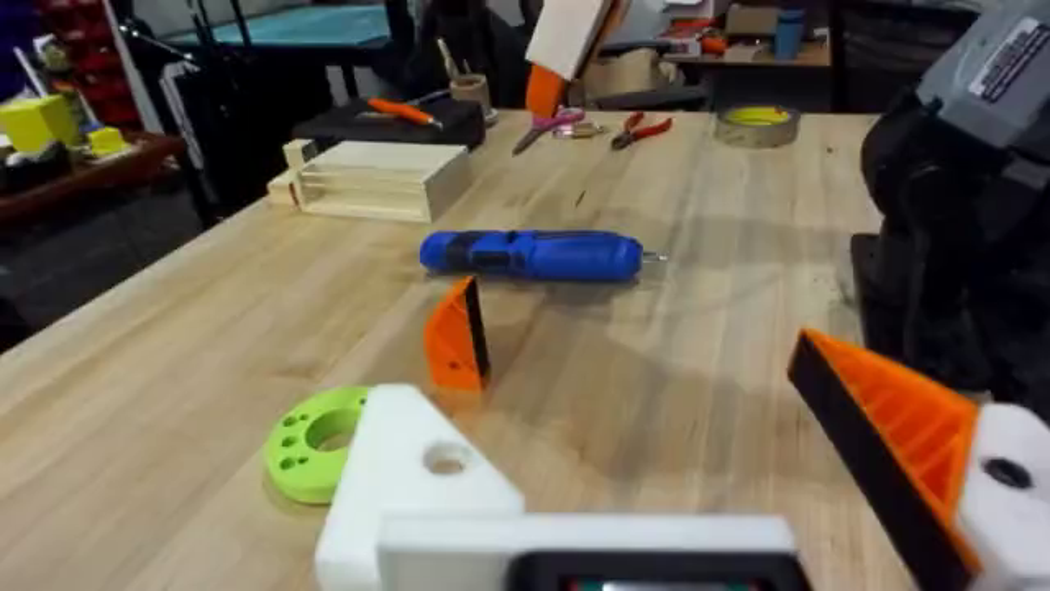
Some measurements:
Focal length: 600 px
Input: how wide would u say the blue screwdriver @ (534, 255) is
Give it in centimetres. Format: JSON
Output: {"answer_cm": 4.4}
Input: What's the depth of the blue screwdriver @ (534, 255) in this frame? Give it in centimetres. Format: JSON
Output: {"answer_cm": 52.6}
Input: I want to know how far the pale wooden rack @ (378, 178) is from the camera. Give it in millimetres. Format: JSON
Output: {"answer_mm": 694}
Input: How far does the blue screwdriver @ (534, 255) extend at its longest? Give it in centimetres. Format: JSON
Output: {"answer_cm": 20.6}
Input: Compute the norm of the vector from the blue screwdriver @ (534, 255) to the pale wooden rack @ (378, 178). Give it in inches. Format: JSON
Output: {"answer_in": 10.5}
